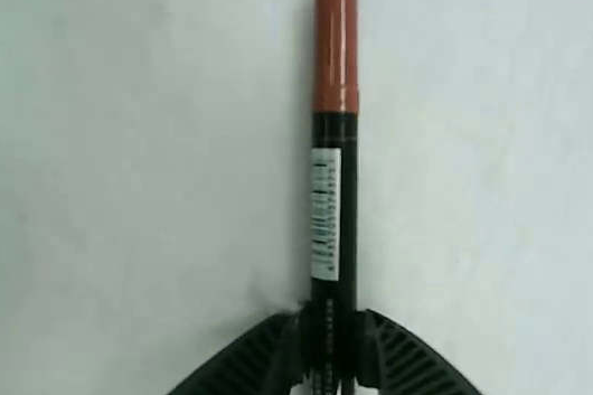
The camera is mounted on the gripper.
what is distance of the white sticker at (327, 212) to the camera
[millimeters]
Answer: 127 mm
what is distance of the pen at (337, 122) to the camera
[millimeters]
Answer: 125 mm
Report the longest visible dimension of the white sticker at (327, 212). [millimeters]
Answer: 33 mm
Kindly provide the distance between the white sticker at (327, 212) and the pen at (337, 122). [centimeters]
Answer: 2.2 cm
